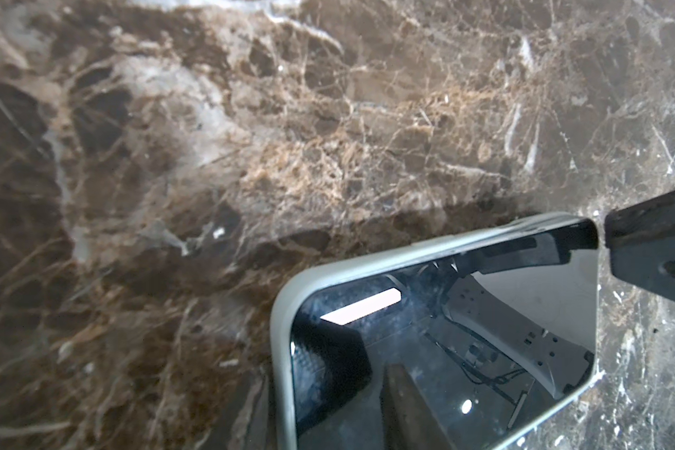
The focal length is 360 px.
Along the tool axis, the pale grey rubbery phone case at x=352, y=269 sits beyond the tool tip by 1.7 centimetres.
